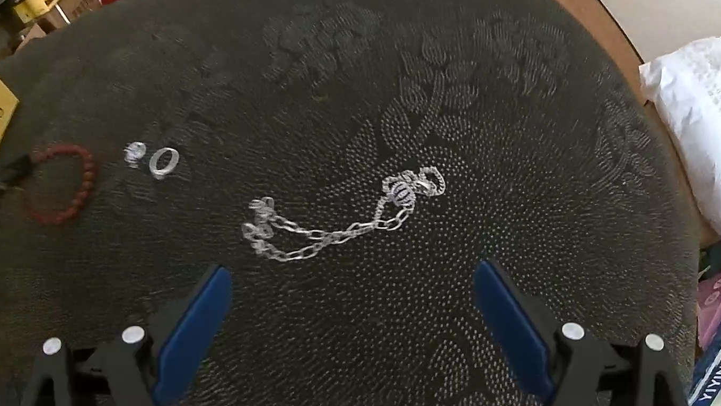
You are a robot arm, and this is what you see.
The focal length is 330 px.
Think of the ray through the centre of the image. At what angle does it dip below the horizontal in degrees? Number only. 68
